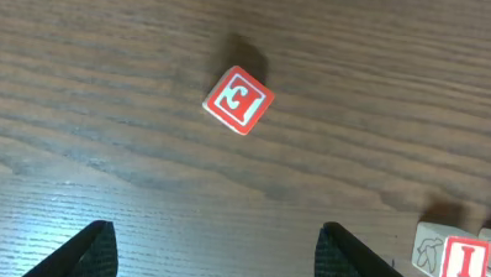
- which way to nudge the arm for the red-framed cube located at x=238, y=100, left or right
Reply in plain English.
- Pretty sure it's right.
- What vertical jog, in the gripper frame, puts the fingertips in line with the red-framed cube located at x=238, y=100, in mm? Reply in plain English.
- Move the gripper 29 mm down.
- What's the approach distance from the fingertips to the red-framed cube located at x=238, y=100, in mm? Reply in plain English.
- About 136 mm along the axis.
